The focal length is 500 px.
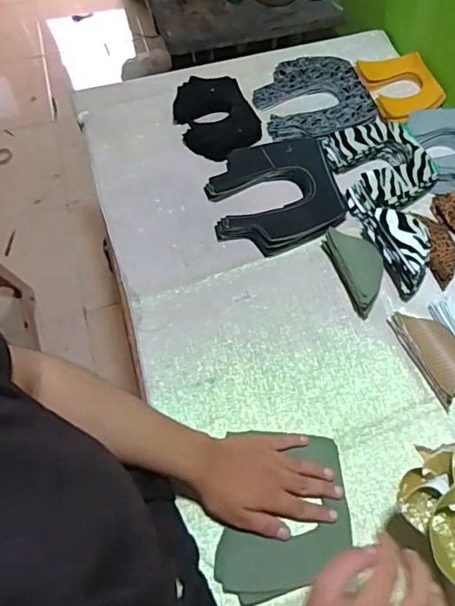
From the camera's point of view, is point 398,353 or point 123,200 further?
point 123,200

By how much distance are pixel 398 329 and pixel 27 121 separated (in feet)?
5.396

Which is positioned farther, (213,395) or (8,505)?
(213,395)

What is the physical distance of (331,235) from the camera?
2.185 ft

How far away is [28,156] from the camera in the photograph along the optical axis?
67.78 inches

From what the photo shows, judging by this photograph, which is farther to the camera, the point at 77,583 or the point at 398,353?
the point at 398,353

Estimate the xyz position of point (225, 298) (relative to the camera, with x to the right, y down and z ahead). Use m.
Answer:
(0.003, -0.013, 0.687)

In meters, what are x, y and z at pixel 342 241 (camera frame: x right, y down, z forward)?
(0.160, -0.087, 0.662)

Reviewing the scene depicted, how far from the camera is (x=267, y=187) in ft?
2.487

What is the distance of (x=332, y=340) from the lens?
2.129 ft

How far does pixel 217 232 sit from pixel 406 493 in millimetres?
415

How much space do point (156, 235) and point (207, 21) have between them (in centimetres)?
52.3

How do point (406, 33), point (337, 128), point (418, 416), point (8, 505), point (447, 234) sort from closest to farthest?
point (8, 505) → point (418, 416) → point (447, 234) → point (337, 128) → point (406, 33)

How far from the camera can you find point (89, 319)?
1.515m

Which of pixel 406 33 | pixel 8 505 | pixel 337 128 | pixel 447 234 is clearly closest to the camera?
pixel 8 505

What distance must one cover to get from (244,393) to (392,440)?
0.183m

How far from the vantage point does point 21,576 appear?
0.833ft

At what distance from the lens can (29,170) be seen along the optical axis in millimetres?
1706

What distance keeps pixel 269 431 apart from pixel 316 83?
589 millimetres

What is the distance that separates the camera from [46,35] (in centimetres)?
214.7

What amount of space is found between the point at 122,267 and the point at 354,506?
408mm

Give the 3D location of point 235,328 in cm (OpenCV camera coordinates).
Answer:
(1.7, 2.6, 66.7)

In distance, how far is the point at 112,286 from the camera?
152.8cm
